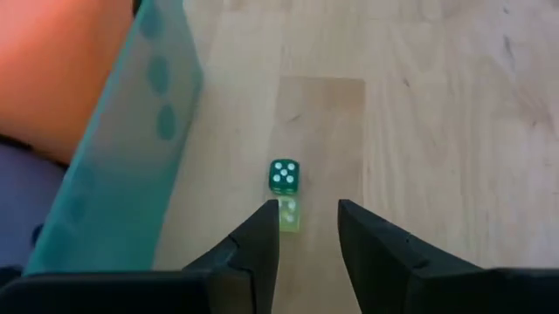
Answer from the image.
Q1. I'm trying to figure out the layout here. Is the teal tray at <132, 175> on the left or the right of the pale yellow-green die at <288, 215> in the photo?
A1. left

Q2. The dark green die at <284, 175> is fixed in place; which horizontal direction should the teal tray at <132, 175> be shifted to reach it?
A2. right

